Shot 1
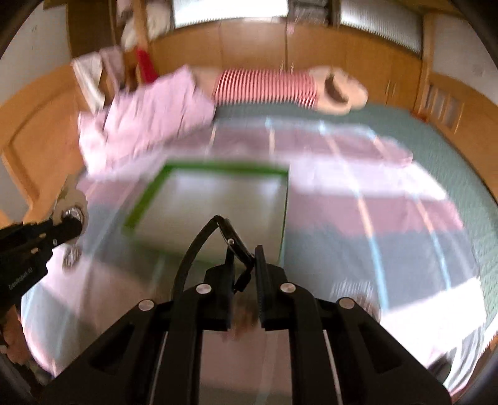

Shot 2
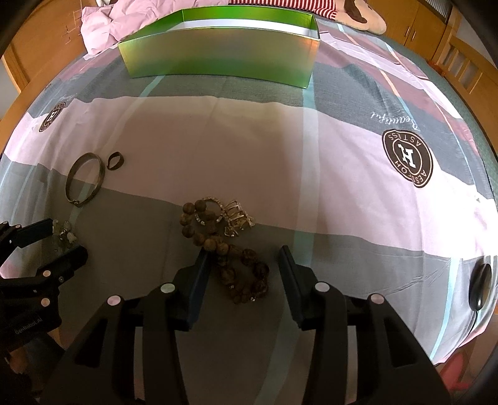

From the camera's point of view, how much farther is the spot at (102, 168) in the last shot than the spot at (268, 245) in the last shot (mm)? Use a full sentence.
The range offset of the spot at (102, 168) in the last shot beyond the spot at (268, 245) in the last shot is 21 mm.
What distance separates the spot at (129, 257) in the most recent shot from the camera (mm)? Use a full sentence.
The depth of the spot at (129, 257) in the most recent shot is 121 mm.
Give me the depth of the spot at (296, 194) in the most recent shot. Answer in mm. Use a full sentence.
Along the camera's viewing axis, the spot at (296, 194) in the most recent shot is 144 mm out.
